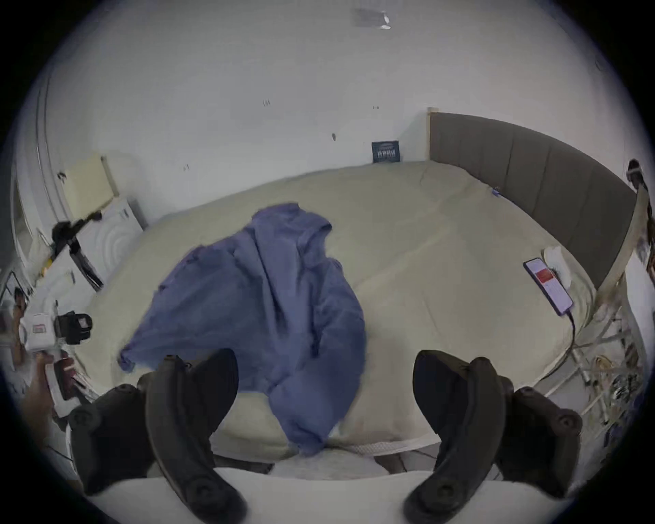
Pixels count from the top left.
point (435, 153) distance to camera - 35.1 in.
est. distance point (275, 172) to point (237, 156) - 10.4 in.
range point (392, 188) to point (435, 153) - 22.0 in.
depth reading for point (392, 188) - 26.5 in.
real distance point (183, 180) to point (407, 143) - 59.0 in.
point (407, 143) observed depth - 39.4 in.
point (183, 180) distance to camera - 39.9 in.
camera-to-point (237, 156) distance - 38.6 in.
